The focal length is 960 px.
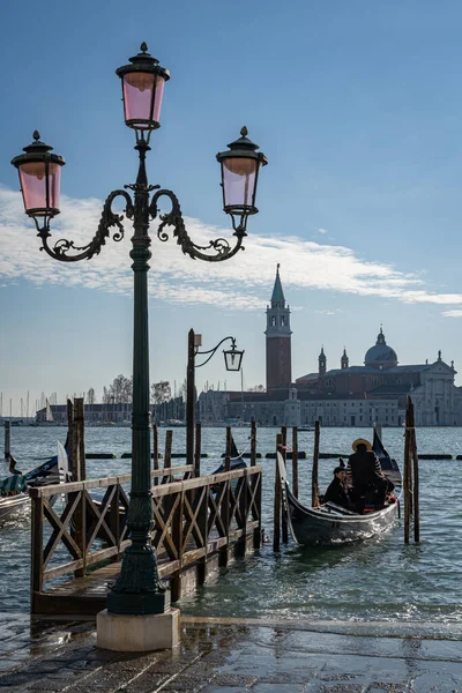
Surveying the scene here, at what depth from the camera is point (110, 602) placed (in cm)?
494

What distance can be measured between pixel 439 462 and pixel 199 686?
39.1m

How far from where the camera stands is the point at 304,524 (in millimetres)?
11523

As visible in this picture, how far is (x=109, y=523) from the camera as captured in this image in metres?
8.66

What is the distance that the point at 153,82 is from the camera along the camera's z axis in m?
4.89

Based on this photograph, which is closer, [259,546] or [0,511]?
[259,546]

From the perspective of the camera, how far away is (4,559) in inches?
451

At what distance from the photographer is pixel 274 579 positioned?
969cm

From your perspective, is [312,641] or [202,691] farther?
[312,641]

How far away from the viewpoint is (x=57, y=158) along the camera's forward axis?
17.0 feet

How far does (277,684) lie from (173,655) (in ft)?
2.34

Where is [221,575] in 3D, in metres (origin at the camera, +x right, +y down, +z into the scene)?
(-0.09, 2.20, 9.26)

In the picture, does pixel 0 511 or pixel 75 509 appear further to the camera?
pixel 0 511

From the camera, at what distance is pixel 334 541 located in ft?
38.6

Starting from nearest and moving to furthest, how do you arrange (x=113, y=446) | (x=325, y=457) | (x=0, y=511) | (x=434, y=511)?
(x=0, y=511)
(x=434, y=511)
(x=325, y=457)
(x=113, y=446)

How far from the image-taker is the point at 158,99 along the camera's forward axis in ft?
16.2

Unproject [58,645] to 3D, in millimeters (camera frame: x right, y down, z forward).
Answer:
(-907, 1569, 5062)

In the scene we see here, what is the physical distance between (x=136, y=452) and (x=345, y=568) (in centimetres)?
631

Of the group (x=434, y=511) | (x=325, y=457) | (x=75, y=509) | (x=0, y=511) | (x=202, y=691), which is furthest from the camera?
(x=325, y=457)

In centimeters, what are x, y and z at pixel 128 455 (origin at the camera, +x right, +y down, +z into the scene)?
(-462, 493, 4353)

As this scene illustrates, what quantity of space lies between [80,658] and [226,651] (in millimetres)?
739

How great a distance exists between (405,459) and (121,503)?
193 inches

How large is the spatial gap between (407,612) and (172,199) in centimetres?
466
